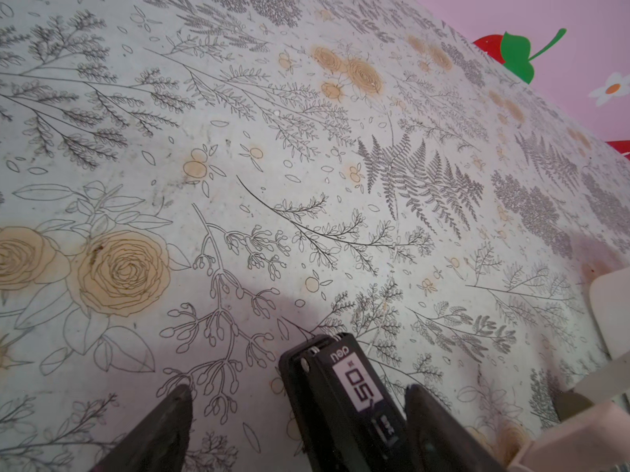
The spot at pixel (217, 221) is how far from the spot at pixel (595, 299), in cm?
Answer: It's about 37.8 cm.
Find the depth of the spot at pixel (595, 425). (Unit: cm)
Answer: Approximately 12.9 cm.
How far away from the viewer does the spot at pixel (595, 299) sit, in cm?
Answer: About 28.7 cm from the camera.
